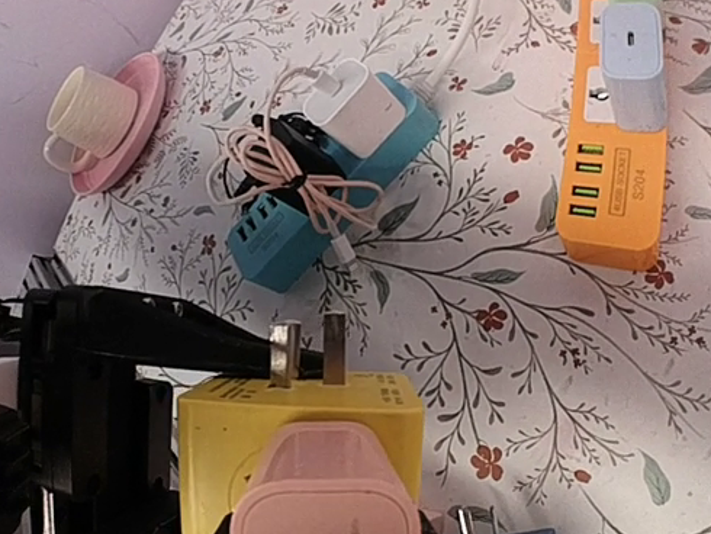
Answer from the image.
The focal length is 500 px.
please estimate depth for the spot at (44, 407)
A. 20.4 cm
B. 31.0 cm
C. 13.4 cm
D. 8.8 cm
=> C
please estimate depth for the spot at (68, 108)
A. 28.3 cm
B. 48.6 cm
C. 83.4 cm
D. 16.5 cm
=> B
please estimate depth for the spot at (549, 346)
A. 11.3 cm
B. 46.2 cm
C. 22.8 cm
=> C
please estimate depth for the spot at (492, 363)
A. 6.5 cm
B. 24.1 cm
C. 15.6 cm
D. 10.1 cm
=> B
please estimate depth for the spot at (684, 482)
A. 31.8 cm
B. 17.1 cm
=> B
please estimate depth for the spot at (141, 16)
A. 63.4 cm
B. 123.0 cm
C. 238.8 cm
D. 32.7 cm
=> A
